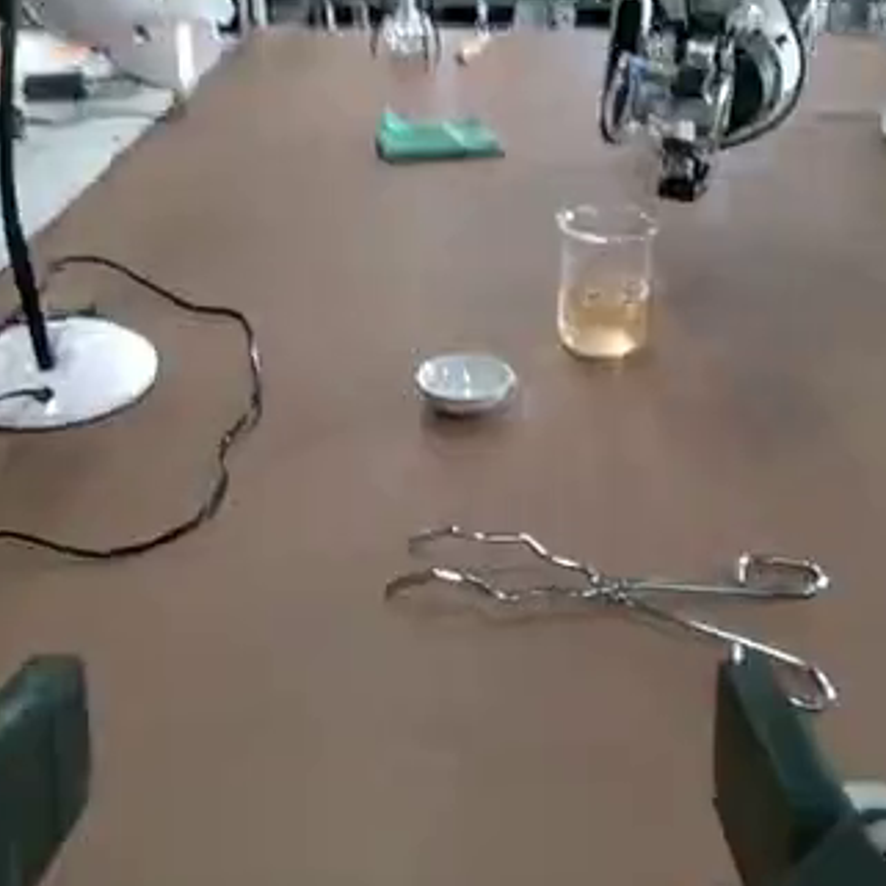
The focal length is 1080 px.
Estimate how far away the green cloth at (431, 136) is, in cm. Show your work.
True size ~ 14.3 cm
Opposite edges: (376, 136), (495, 136)
Apparent size = 495 - 376 = 119 px
Depth = focal length * true size / apparent size = 1080 * 14.3 / 119 = 129.8 cm
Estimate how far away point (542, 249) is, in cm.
100.6
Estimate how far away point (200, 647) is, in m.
0.538
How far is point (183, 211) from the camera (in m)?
1.101
